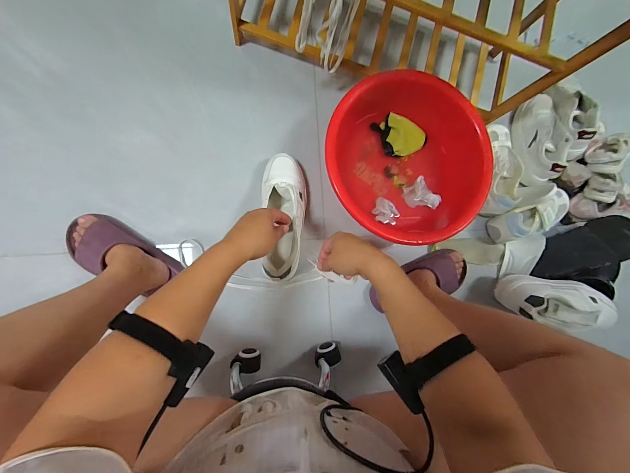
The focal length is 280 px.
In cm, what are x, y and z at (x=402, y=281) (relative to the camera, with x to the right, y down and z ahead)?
(10.6, 5.5, 33.8)

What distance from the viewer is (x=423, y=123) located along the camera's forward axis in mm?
713

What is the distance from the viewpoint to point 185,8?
726mm

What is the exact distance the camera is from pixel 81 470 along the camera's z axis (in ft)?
0.60

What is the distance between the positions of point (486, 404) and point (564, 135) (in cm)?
80.4

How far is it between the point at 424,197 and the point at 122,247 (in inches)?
27.21

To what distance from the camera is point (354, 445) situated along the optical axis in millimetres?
302

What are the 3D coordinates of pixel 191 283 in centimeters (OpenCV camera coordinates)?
(-13.0, 4.9, 29.0)

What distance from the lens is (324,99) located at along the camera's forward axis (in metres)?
0.72

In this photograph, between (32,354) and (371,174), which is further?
(371,174)

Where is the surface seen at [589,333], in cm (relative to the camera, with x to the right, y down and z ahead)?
(66.9, 23.6, 67.3)

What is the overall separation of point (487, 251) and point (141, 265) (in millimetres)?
826

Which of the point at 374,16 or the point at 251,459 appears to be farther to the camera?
the point at 374,16

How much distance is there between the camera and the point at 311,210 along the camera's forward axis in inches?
27.47

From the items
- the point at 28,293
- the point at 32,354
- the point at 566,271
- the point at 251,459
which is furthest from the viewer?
the point at 566,271

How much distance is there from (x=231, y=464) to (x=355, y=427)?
14.4 cm

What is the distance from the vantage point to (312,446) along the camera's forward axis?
28.5 centimetres

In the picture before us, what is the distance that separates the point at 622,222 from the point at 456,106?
1.666ft

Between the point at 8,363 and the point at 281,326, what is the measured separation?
455 mm

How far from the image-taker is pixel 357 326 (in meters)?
0.67

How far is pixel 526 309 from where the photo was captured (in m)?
0.62

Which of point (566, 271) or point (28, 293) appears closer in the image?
point (28, 293)

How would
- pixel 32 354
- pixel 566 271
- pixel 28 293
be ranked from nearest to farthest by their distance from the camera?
pixel 32 354
pixel 28 293
pixel 566 271
